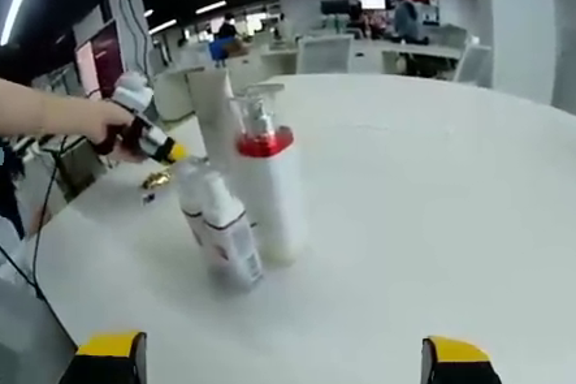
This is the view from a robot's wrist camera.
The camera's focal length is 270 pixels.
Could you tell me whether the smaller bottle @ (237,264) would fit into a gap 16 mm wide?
no
